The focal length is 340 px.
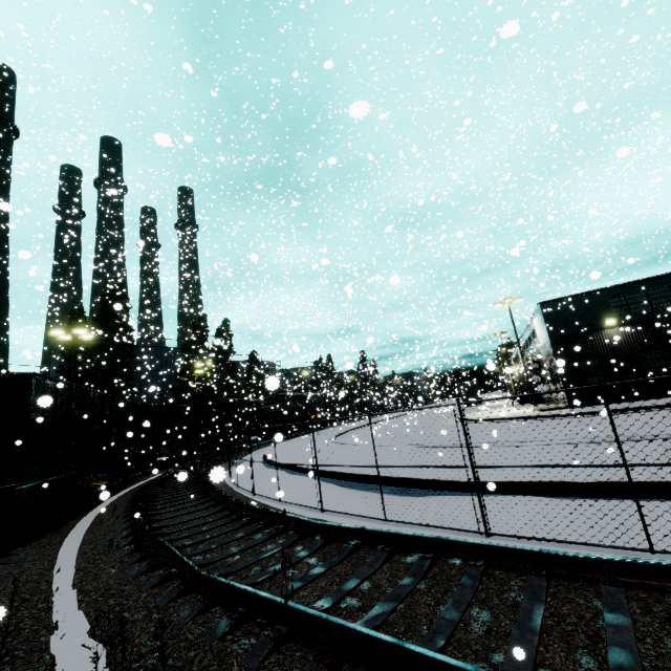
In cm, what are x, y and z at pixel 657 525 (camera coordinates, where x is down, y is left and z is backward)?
(277, -469, -488)

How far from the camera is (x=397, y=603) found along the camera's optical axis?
3.67 meters

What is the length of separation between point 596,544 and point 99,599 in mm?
7116

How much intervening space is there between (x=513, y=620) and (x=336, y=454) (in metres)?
14.4

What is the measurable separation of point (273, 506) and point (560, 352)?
23.8m

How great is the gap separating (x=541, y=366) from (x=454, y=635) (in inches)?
1376

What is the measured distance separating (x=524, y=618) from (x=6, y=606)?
7.23 meters

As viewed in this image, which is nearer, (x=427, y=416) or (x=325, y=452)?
(x=325, y=452)

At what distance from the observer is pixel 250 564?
208 inches

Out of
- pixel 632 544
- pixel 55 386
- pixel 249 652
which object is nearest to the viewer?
pixel 249 652

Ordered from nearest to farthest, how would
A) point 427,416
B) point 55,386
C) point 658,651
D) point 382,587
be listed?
point 658,651 → point 382,587 → point 55,386 → point 427,416

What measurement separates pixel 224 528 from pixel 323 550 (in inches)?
122

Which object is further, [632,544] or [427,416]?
[427,416]

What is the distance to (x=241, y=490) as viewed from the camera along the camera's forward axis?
12156 mm

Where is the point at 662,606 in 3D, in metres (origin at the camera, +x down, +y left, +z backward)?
(2.47, -2.97, -3.05)

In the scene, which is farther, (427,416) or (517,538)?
(427,416)

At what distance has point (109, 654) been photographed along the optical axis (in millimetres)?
3418

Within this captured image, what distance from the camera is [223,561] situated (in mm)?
5613

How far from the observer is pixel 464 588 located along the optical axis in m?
3.76

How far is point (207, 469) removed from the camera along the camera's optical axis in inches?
709

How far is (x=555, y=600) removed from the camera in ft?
11.0

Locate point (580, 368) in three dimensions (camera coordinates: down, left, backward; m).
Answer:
(2.35, -17.46, -23.92)

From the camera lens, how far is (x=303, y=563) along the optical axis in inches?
200
